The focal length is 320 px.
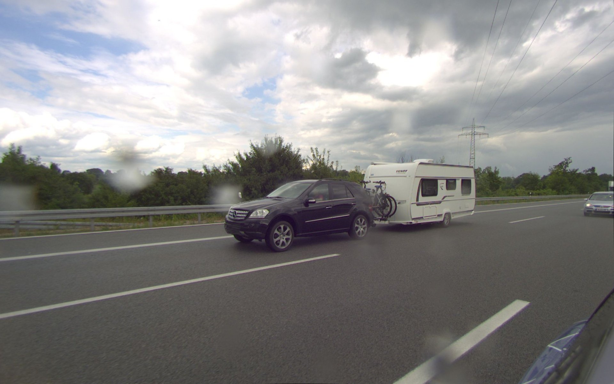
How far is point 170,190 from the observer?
1924 centimetres

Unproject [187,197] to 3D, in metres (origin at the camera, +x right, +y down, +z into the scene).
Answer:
(-7.22, 0.58, 19.83)

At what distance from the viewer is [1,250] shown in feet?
24.1

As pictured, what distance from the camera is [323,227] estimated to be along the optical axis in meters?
8.52

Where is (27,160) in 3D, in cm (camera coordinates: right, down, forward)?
(-1483, -146, 1708)

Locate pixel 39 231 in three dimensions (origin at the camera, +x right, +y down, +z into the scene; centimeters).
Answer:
(-896, 143, 1081)

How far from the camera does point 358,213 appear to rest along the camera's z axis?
945cm

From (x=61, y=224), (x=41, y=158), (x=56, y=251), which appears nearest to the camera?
(x=56, y=251)

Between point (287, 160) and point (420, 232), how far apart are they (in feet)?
48.7

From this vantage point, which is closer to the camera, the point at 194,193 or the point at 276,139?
the point at 194,193

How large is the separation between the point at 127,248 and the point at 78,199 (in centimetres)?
1491

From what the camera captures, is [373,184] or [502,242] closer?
[502,242]

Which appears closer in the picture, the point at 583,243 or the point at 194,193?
the point at 583,243

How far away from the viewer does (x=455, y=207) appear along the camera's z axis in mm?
13058

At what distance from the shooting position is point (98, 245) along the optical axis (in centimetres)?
801

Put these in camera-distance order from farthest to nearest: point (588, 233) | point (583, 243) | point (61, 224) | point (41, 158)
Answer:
1. point (41, 158)
2. point (61, 224)
3. point (588, 233)
4. point (583, 243)

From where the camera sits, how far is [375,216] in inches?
389

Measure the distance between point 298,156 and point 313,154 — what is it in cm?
153

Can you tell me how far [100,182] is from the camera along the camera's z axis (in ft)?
60.1

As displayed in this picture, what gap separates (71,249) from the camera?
7.53 metres

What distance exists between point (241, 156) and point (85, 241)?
16.3 m

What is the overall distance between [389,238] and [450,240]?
1.73 metres

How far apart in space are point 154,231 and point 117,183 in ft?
38.7
